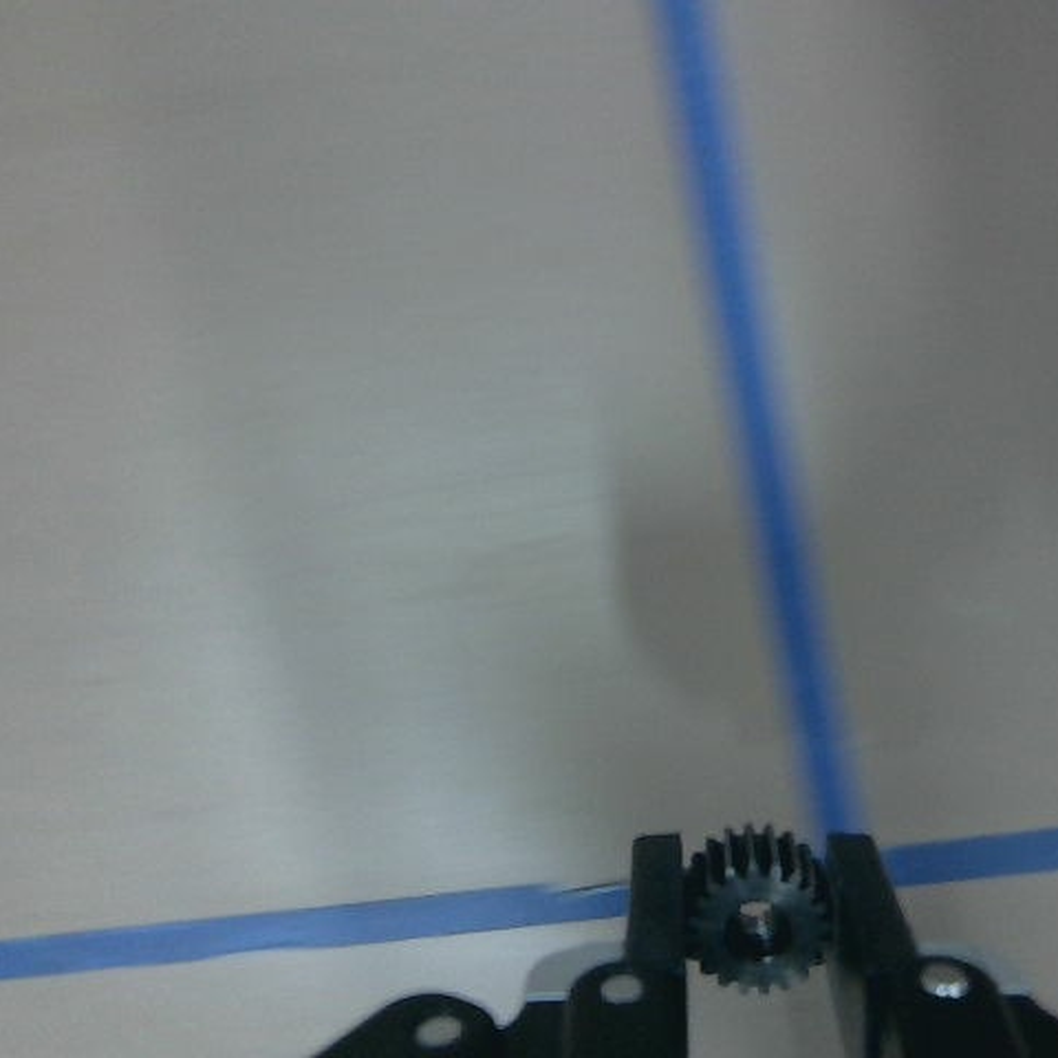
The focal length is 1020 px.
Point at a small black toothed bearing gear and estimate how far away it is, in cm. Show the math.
Location: (759, 915)
Edge pixels: (759, 832), (759, 990)
Size in the image = 990 - 832 = 158 px
Physical size: about 2.3 cm
Depth = focal length * physical size / size in the image = 1020 * 2.3 / 158 = 14.8 cm
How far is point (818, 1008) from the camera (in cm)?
11.2
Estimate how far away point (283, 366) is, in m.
0.201
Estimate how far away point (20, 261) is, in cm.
19.9
